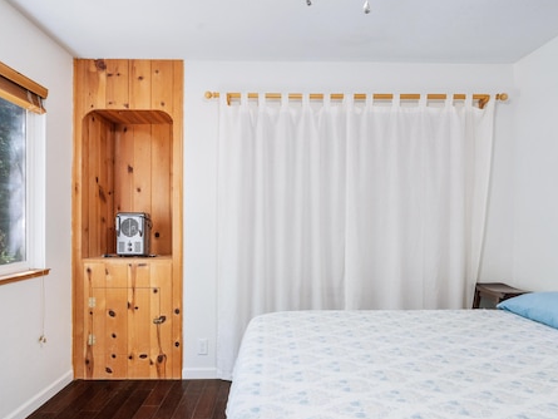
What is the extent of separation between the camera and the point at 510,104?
3064 millimetres

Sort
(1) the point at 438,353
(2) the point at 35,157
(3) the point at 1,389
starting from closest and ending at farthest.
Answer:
(1) the point at 438,353 < (3) the point at 1,389 < (2) the point at 35,157

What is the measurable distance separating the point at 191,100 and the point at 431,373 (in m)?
2.55

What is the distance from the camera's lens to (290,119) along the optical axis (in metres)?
2.97

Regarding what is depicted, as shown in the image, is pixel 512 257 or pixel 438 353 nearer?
pixel 438 353

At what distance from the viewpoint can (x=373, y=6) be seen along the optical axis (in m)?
2.27

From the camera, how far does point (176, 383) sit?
287 centimetres

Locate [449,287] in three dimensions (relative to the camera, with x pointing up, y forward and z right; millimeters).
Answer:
(-617, 2912, 1336)

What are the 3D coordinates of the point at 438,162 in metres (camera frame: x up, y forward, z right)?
(0.37, 2.95, 1.25)

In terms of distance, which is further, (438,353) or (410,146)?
(410,146)

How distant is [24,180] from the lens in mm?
2535

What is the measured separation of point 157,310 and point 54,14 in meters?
2.14

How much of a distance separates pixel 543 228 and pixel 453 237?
1.97 feet

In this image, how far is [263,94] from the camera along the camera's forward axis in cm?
292

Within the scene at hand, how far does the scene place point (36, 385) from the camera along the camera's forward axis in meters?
2.45

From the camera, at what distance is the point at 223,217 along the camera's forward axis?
292 centimetres

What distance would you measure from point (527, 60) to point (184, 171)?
2804mm

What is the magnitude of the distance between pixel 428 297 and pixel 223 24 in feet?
8.09

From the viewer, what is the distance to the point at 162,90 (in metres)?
3.02

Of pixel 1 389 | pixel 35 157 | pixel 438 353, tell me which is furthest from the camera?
pixel 35 157

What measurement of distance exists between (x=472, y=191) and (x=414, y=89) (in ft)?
3.07

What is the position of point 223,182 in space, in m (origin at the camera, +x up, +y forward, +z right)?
(0.21, 2.93, -0.43)

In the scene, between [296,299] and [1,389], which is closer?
[1,389]
